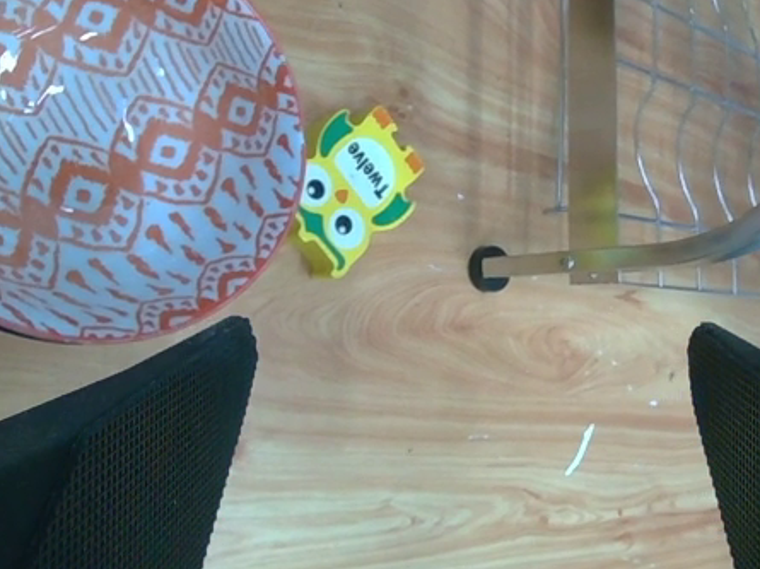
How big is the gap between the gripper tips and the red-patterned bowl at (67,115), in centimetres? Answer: 16.5
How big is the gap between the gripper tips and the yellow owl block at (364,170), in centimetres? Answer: 17.7
